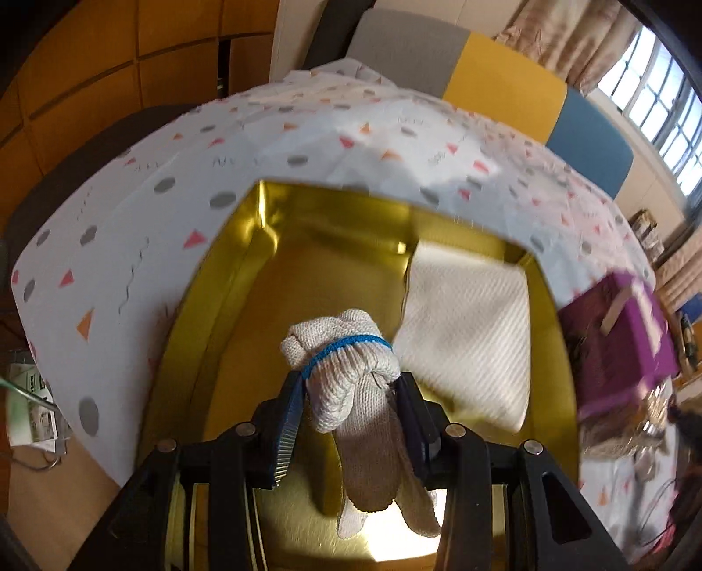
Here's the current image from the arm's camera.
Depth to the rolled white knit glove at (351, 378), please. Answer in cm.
10.3 cm, roughly.

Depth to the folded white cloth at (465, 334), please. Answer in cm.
17.1 cm, roughly.

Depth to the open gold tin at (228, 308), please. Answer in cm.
19.3 cm, roughly.

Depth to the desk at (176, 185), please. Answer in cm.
26.3 cm, roughly.

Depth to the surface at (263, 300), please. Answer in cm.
20.4 cm, roughly.

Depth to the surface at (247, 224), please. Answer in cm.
20.8 cm, roughly.

